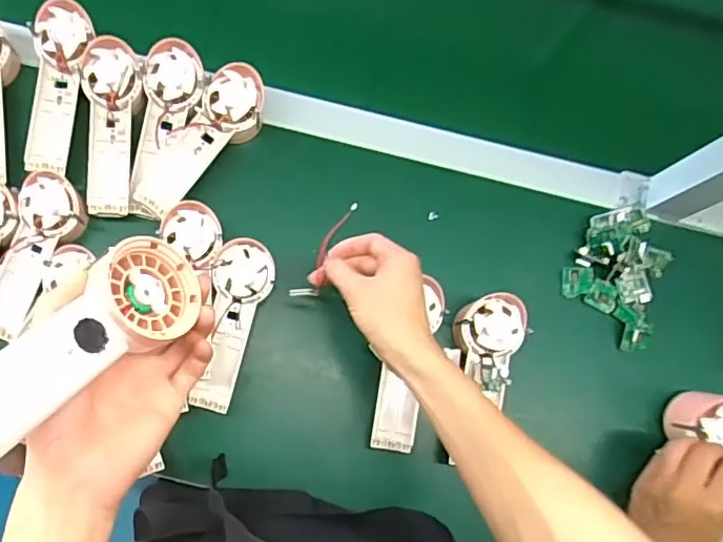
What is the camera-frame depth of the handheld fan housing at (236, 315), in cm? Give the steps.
Edges: (249, 238), (220, 414)
Actual size across the line of sight ≈ 18.0 cm
Size in pixels = √((249 − 220)² + (414 − 238)²) = 178 px
Focal length ≈ 590 px
Distance = focal length × actual size / size in pixels = 590 × 18.0 / 178 = 59.7 cm
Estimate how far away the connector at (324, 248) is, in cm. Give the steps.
Edges: (357, 202), (295, 297)
Actual size across the line of sight ≈ 10.3 cm
Size in pixels = √((357 − 295)² + (297 − 202)²) = 113 px
Distance = focal length × actual size / size in pixels = 590 × 10.3 / 113 = 53.8 cm
